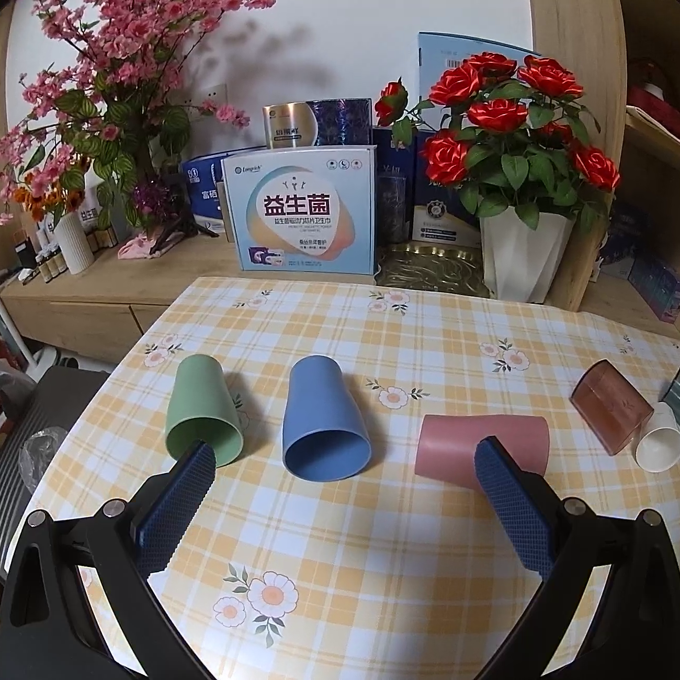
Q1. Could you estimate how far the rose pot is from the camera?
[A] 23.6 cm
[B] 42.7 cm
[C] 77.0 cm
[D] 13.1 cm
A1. B

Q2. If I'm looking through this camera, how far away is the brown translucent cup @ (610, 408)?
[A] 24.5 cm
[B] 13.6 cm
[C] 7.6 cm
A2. A

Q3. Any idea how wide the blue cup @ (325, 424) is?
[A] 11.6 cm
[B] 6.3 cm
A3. B

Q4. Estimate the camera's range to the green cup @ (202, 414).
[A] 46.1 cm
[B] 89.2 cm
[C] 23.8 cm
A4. C

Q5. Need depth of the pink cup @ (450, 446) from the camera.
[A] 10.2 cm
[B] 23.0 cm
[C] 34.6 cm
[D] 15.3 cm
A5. B

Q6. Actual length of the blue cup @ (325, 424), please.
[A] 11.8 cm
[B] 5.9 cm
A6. A

